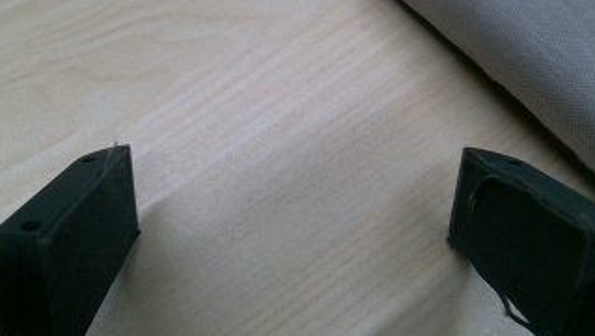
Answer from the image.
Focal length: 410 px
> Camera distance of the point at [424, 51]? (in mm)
About 131 mm.
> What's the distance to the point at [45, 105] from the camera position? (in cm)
Roughly 11.2 cm.
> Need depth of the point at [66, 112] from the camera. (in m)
0.112 m, roughly.
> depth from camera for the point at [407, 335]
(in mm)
Its depth is about 95 mm.
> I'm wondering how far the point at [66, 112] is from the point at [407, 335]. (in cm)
10.8 cm or so.
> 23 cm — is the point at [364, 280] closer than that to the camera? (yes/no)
yes
